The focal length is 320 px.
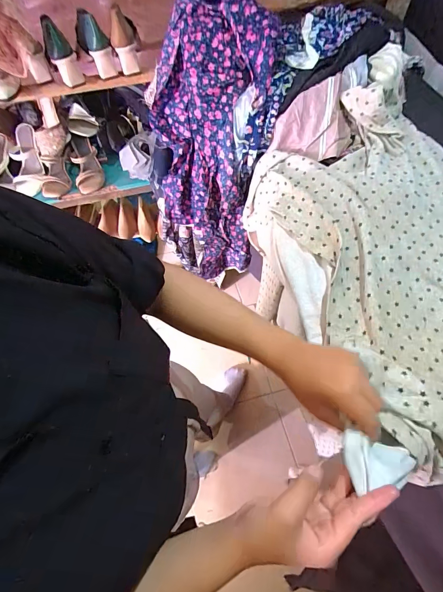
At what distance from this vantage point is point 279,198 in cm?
58.0

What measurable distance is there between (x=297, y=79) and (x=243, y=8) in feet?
0.52

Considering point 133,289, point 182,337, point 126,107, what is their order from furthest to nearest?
1. point 182,337
2. point 126,107
3. point 133,289

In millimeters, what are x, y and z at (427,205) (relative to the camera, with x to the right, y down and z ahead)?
(365, -160, 561)

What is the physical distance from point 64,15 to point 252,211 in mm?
1165

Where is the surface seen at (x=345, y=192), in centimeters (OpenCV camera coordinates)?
(21.2, -17.7, 54.4)

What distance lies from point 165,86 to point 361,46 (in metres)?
0.41

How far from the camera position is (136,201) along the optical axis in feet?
4.76

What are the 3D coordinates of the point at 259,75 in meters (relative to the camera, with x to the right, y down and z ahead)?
(0.069, -0.401, 0.578)

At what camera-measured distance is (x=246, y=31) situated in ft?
1.90

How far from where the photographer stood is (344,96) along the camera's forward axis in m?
0.61

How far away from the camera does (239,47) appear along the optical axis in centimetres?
58.8

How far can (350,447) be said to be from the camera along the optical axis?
11.72 inches

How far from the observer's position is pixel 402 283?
47.9cm

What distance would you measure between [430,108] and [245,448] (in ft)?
3.85

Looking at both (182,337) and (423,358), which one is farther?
(182,337)

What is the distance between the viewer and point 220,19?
0.61m

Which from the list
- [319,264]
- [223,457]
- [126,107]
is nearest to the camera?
[319,264]

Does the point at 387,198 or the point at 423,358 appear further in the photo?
the point at 387,198

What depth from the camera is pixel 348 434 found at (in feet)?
1.01

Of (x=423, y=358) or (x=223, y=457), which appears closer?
(x=423, y=358)

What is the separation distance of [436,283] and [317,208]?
215 millimetres

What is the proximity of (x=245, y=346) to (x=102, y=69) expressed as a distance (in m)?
0.91
